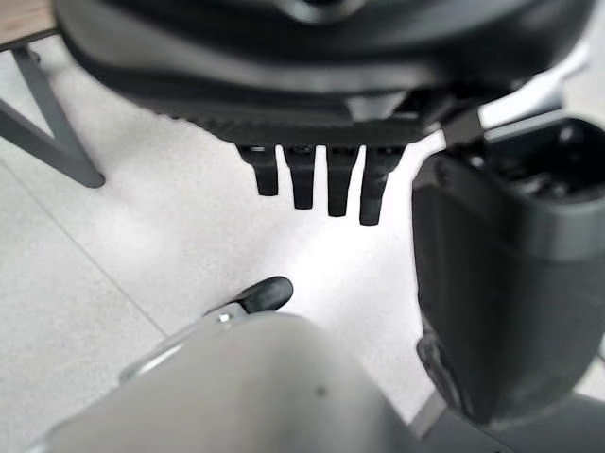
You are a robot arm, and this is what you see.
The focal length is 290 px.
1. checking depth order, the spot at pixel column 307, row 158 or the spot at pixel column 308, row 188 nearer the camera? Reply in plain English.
The spot at pixel column 307, row 158 and the spot at pixel column 308, row 188 differ in depth, and the closer of them is the spot at pixel column 307, row 158.
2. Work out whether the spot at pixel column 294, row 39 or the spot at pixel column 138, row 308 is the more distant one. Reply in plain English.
Given the spot at pixel column 294, row 39 and the spot at pixel column 138, row 308, the farther one from the lens is the spot at pixel column 138, row 308.
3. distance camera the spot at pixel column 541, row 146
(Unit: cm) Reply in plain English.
The spot at pixel column 541, row 146 is at a depth of 6.0 cm.
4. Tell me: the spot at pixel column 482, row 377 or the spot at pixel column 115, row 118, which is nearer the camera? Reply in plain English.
Comparing the spot at pixel column 482, row 377 and the spot at pixel column 115, row 118, the smaller distance from the camera belongs to the spot at pixel column 482, row 377.
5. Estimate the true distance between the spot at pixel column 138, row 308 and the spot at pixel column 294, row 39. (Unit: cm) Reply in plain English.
The segment joining the spot at pixel column 138, row 308 and the spot at pixel column 294, row 39 has a length of 58.5 cm.
